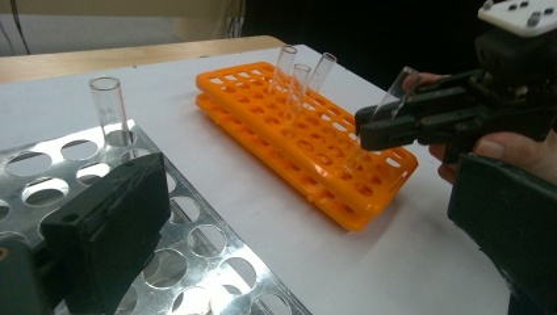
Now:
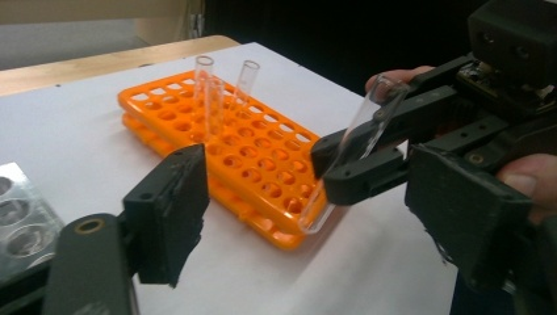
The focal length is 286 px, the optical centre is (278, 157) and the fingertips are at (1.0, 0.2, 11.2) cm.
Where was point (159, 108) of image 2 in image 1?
[234, 92]
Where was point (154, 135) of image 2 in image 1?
[228, 116]
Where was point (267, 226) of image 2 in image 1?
[336, 207]
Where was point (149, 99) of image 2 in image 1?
[223, 83]
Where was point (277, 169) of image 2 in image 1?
[346, 156]
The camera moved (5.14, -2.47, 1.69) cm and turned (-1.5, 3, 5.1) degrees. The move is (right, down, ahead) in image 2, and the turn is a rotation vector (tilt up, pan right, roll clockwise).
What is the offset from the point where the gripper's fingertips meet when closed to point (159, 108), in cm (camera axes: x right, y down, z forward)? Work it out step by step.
In image 1: (234, 92)
Lens distortion: small
Corrected for the turn = (234, 92) rotated by (1.5, -3, -5.1) degrees = (212, 88)
Disparity in x = 212 − 159 = 53 px
Pixels from centre = 212 − 278 = -66 px
Depth = (focal length × move right − pixels from centre × move ahead) ÷ disparity = (286 × 5.14 − (-66) × 1.69) ÷ 53 = (1470.04 − (-111.54)) ÷ 53 = 1581.58 ÷ 53 = 29.8 cm
Right of the camera = (x − centre x) × depth ÷ focal length = (159 − 278) × 29.8 ÷ 286 = -12.4 cm
Down from the camera = (y − centre y) × depth ÷ focal length = (108 − 157) × 29.8 ÷ 286 = -5.1 cm
Offset = (right, down, depth) − fingertips = (-12.4, -5.1, 29.8) − (1.0, 0.2, 11.2) = (-13.4, -5.3, 18.6) cm
Between the fingers? no
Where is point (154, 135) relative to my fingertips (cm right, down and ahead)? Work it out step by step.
In image 1: (228, 116)
Lens distortion: small
Corrected for the turn = (228, 116) rotated by (1.5, -3, -5.1) degrees = (208, 113)
Disparity in x = 208 − 154 = 54 px
Pixels from centre = 208 − 278 = -70 px
Depth = (focal length × move right − pixels from centre × move ahead) ÷ disparity = (286 × 5.14 − (-70) × 1.69) ÷ 54 = (1470.04 − (-118.3)) ÷ 54 = 1588.34 ÷ 54 = 29.4 cm
Right of the camera = (x − centre x) × depth ÷ focal length = (154 − 278) × 29.4 ÷ 286 = -12.7 cm
Down from the camera = (y − centre y) × depth ÷ focal length = (135 − 157) × 29.4 ÷ 286 = -2.3 cm
Offset = (right, down, depth) − fingertips = (-12.7, -2.3, 29.4) − (1.0, 0.2, 11.2) = (-13.7, -2.5, 18.2) cm
Between the fingers? no
